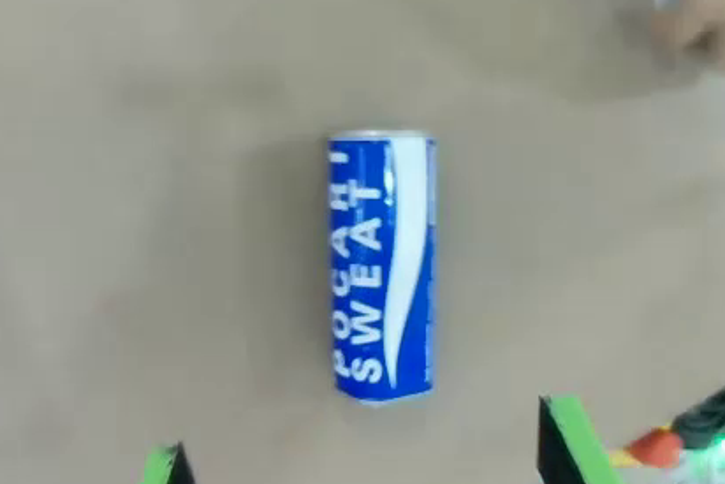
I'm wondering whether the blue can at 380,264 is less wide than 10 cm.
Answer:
yes
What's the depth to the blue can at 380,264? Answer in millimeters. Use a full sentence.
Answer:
From the lens, the blue can at 380,264 is about 297 mm away.
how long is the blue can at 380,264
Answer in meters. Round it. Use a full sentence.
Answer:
Tip to tip, the blue can at 380,264 measures about 0.13 m.
